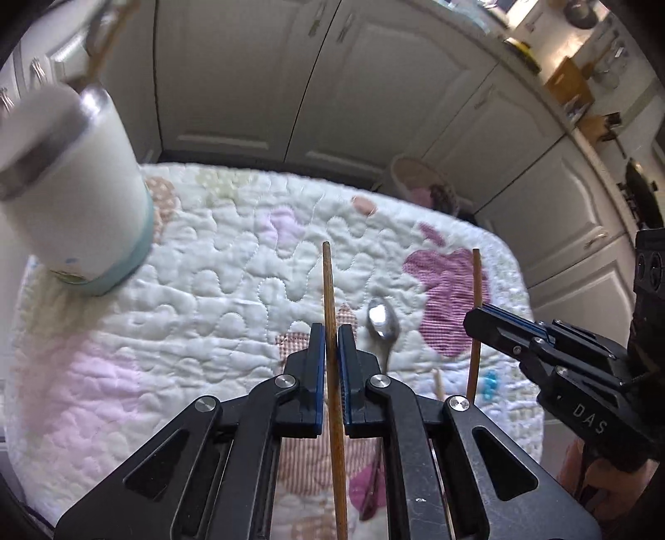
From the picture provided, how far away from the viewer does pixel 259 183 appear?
0.21 metres

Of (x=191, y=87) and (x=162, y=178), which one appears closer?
(x=162, y=178)

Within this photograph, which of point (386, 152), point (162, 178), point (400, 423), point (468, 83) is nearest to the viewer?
point (400, 423)

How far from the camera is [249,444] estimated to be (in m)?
0.05

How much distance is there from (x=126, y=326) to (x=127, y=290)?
2.6 cm

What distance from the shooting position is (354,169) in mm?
877

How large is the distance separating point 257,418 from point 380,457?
14.5 centimetres

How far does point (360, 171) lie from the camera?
2.911ft

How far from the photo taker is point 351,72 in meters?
0.53

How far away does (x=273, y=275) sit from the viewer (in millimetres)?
184

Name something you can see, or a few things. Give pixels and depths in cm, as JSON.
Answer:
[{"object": "wooden chopstick", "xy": [329, 287], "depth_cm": 13.5}, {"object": "metal spoon", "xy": [383, 326], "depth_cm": 19.9}, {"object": "quilted table cover", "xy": [208, 299], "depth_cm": 16.2}]

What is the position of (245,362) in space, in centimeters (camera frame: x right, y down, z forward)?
(-5.5, 5.9, 15.4)

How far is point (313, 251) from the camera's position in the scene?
0.20 metres

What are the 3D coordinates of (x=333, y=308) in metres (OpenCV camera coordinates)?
(0.002, 0.019, 0.132)

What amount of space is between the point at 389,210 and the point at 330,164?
0.69m

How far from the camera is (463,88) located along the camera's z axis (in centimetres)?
53.2

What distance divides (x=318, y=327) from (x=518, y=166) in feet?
3.73

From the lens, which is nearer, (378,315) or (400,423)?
(400,423)
